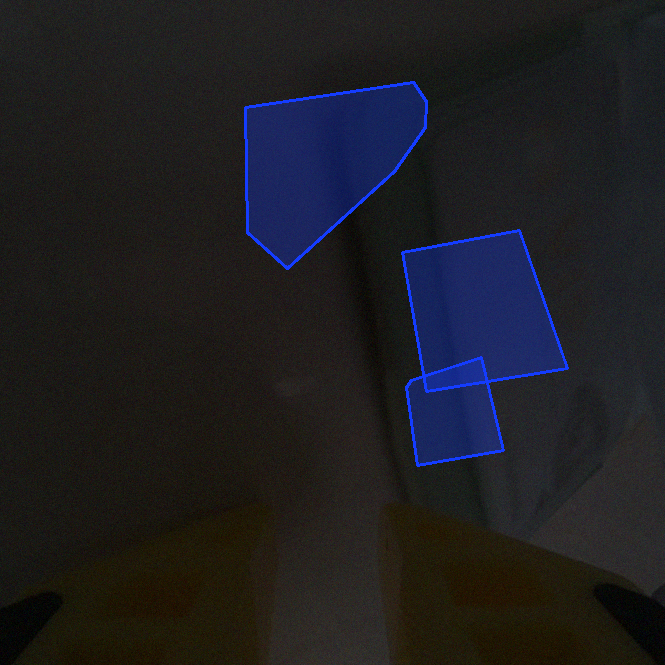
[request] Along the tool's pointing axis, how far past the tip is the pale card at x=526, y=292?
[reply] 34 millimetres along the approach axis.
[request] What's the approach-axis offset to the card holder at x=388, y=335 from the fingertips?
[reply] Around 14 millimetres forward.
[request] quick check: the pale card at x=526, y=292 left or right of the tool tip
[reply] Right, as far as I can tell.
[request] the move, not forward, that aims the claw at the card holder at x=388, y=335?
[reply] I'd say 10 millimetres to the right and 29 millimetres up.
